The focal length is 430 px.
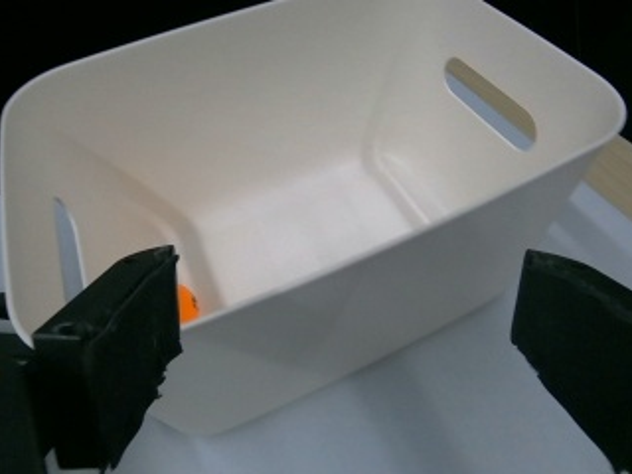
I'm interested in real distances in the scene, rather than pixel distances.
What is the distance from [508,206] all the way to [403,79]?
0.181 meters

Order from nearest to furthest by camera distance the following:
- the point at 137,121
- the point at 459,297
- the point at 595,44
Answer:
the point at 459,297, the point at 137,121, the point at 595,44

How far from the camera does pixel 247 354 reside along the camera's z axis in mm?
170

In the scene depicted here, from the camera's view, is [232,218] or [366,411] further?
[232,218]

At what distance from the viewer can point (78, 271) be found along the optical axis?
0.326 m

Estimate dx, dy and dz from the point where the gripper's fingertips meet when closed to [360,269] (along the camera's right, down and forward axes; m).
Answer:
(0.010, 0.005, 0.039)

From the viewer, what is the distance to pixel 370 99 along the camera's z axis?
0.335m

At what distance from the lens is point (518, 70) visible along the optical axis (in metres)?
0.234

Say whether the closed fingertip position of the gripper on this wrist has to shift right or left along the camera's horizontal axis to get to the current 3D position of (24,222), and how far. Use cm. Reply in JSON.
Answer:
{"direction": "left", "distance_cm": 12.7}

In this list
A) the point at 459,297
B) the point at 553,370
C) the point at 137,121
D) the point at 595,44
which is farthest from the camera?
the point at 595,44

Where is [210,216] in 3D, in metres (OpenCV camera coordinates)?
(-0.085, -0.017, 0.341)

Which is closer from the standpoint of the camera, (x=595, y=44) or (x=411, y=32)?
(x=411, y=32)

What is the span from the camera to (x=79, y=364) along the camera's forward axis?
0.196 ft

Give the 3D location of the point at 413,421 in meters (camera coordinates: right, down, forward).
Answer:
(0.057, 0.109, 0.254)

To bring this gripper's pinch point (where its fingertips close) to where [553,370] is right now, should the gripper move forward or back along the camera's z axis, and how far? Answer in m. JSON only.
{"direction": "back", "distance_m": 0.028}

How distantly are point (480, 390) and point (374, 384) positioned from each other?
0.210 ft

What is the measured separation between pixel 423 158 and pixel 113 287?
29.7 centimetres

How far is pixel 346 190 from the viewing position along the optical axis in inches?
14.09

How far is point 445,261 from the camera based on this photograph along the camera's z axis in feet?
0.607

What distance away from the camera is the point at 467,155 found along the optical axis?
295mm

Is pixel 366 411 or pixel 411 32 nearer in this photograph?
pixel 366 411

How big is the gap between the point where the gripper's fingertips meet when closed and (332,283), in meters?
0.040

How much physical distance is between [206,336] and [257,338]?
0.024 meters

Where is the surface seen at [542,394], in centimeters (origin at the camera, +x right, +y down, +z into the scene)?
(13.5, 9.4, 25.9)

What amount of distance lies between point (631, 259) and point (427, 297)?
19.5 cm

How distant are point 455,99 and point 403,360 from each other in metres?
0.174

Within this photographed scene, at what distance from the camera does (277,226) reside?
0.341 metres
